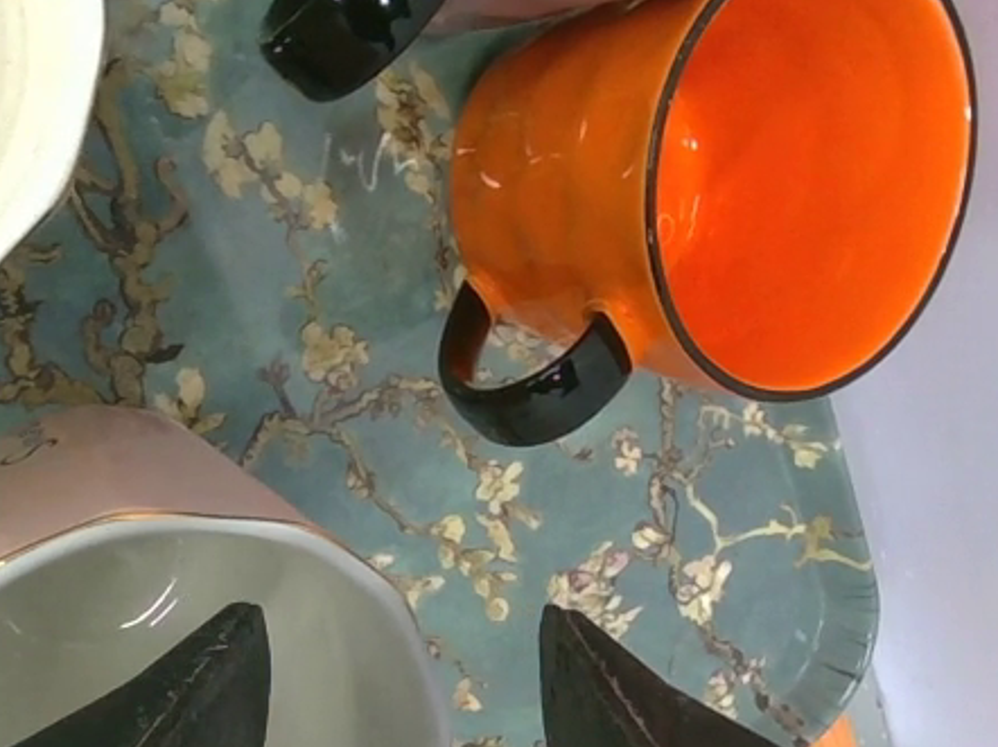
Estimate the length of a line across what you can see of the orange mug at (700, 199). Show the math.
Real size ≈ 11.3 cm
Endpoints: (458, 241), (972, 153)
Size in pixels = √((972 − 458)² + (241 − 153)²) = 521 px
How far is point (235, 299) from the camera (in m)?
0.23
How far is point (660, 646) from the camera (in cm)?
32.7
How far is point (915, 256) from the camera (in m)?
0.21
